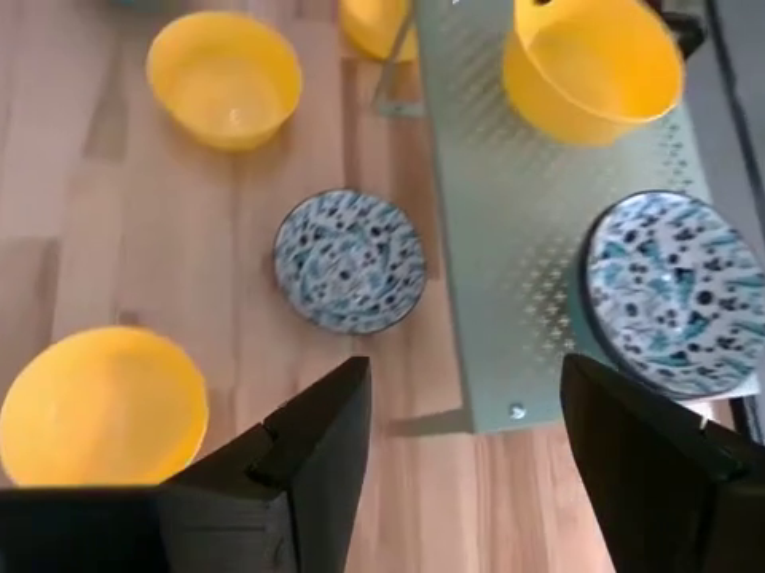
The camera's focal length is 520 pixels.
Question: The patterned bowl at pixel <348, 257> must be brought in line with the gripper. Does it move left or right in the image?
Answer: right

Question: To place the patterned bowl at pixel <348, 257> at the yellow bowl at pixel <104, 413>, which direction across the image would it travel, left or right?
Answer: left

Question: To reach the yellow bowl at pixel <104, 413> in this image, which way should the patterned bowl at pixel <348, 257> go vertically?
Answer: down

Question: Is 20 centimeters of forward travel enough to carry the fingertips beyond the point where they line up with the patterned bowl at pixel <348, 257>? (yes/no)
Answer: no

